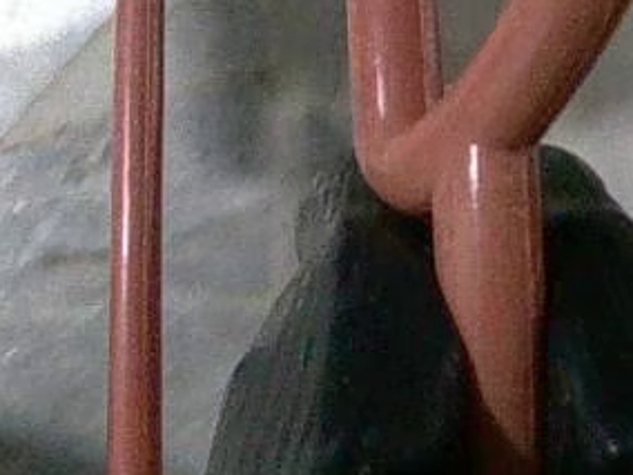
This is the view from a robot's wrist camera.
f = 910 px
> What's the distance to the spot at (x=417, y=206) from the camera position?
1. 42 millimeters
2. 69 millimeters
2.
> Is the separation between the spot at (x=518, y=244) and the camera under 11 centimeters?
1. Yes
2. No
1.
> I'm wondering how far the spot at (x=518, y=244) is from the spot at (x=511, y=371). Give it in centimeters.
0.9 centimeters
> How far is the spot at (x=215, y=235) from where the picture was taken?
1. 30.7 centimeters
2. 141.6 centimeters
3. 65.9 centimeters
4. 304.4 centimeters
3.
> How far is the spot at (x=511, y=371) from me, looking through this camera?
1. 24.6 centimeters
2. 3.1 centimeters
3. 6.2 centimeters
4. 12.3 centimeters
3.
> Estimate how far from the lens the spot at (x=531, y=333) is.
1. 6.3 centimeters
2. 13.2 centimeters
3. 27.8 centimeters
1.
